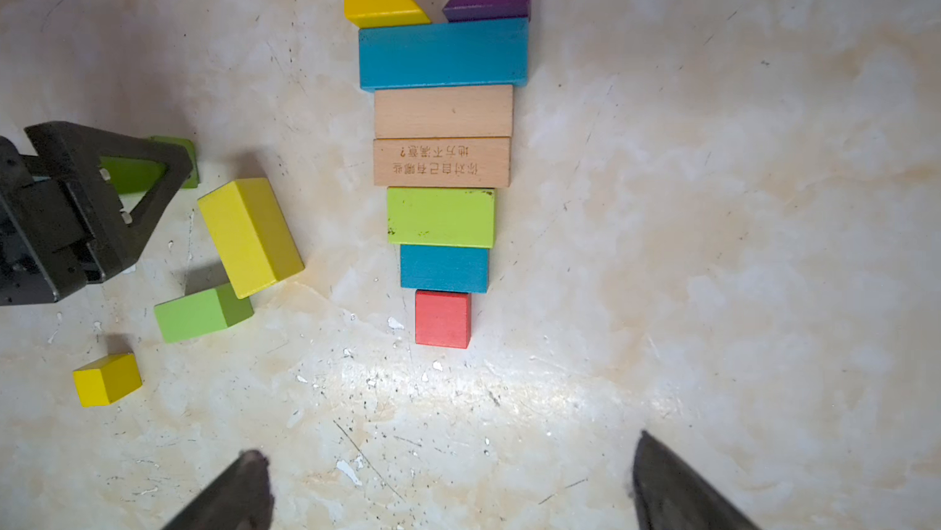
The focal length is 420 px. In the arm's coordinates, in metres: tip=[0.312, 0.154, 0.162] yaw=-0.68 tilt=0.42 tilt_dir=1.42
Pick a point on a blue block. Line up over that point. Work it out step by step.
Blue block: at (451, 54)
Going straight down, the gripper lands at: (511, 300)
Error right in the picture ≈ -0.033 m
Error up in the picture ≈ 0.123 m
Picture right, in the arm's axes = (cos(yaw), sin(yaw)) = (cos(-0.68), sin(-0.68)) = (0.778, -0.629)
Picture up, in the arm's axes = (-sin(yaw), cos(yaw)) = (0.629, 0.778)
Move = error right × picture right + error up × picture up = -0.033 × (0.778, -0.629) + 0.123 × (0.629, 0.778) = (0.052, 0.116) m
Target = tip + move = (0.312, 0.154) + (0.052, 0.116) = (0.364, 0.270) m
Distance to move = √(0.052² + 0.116²) = 0.127 m
Lined up before the move (within 0.02 m)? 0.127 ≥ 0.02, so no
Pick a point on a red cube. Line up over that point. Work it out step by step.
Red cube: at (443, 309)
Going straight down, the gripper lands at: (511, 300)
Error right in the picture ≈ -0.037 m
Error up in the picture ≈ -0.004 m
Picture right, in the arm's axes = (cos(yaw), sin(yaw)) = (cos(-0.68), sin(-0.68)) = (0.778, -0.629)
Picture up, in the arm's axes = (-sin(yaw), cos(yaw)) = (0.629, 0.778)
Move = error right × picture right + error up × picture up = -0.037 × (0.778, -0.629) + (-0.004) × (0.629, 0.778) = (-0.031, 0.020) m
Target = tip + move = (0.312, 0.154) + (-0.031, 0.020) = (0.281, 0.174) m
Distance to move = √((-0.031)² + 0.020²) = 0.037 m
Lined up before the move (within 0.02 m)? 0.037 ≥ 0.02, so no
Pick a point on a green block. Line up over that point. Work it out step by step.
Green block: at (439, 217)
Going straight down, the gripper lands at: (511, 300)
Error right in the picture ≈ -0.039 m
Error up in the picture ≈ 0.045 m
Picture right, in the arm's axes = (cos(yaw), sin(yaw)) = (cos(-0.68), sin(-0.68)) = (0.778, -0.629)
Picture up, in the arm's axes = (-sin(yaw), cos(yaw)) = (0.629, 0.778)
Move = error right × picture right + error up × picture up = -0.039 × (0.778, -0.629) + 0.045 × (0.629, 0.778) = (-0.002, 0.060) m
Target = tip + move = (0.312, 0.154) + (-0.002, 0.060) = (0.310, 0.214) m
Distance to move = √((-0.002)² + 0.060²) = 0.060 m
Lined up before the move (within 0.02 m)? 0.060 ≥ 0.02, so no
